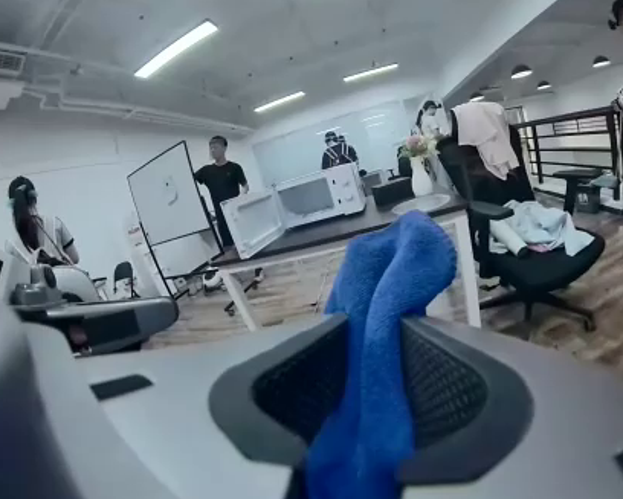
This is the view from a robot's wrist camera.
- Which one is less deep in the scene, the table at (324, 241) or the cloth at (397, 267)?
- the cloth
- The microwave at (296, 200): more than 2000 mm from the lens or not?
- no
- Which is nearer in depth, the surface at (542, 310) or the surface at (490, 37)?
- the surface at (542, 310)
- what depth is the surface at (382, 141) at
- 5185 mm
